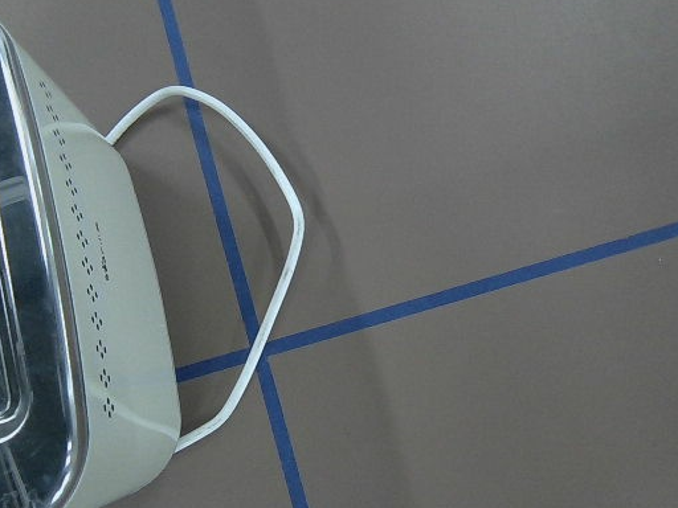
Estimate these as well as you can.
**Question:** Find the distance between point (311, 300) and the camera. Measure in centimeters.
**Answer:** approximately 42.9 cm

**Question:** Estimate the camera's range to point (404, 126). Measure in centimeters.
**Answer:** approximately 45.7 cm

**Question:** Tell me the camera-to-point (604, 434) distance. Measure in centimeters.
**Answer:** approximately 40.9 cm

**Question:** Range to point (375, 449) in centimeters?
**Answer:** approximately 40.8 cm

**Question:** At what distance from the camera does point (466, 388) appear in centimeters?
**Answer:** approximately 41.6 cm

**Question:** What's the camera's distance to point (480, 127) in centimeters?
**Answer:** approximately 45.6 cm

